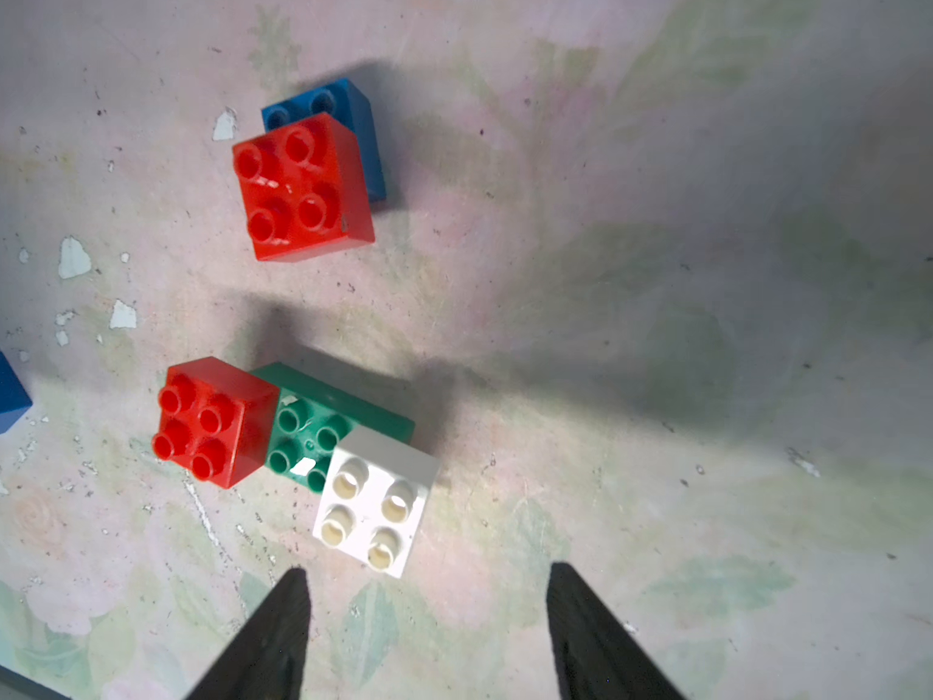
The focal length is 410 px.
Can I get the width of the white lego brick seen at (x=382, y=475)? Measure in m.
Close to 0.03 metres.
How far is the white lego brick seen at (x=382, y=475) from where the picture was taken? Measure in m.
The camera is 0.12 metres from the white lego brick seen at (x=382, y=475).
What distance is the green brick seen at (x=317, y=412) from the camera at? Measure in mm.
149 millimetres from the camera.
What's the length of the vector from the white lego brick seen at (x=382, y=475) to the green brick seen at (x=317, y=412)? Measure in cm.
That's roughly 4 centimetres.
